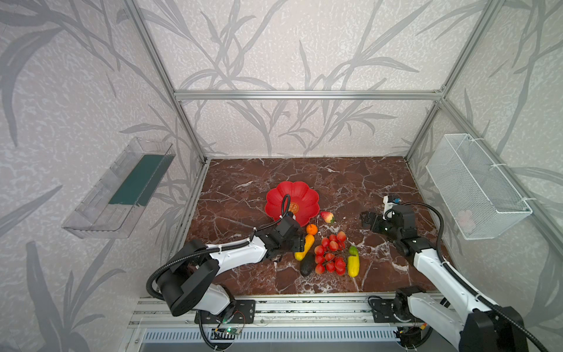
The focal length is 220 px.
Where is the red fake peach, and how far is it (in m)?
(328, 217), 0.949 m
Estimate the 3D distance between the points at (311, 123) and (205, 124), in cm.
54.1
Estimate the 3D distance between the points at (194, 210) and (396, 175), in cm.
105.3
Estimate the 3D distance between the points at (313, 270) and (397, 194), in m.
0.577
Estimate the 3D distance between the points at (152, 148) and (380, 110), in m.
1.036
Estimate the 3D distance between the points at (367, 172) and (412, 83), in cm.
46.5
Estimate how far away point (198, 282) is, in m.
0.427
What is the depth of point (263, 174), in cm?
116.5
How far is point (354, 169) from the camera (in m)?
1.192
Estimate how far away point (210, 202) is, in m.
1.052
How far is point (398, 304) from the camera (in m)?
0.668
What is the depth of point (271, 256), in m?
0.642
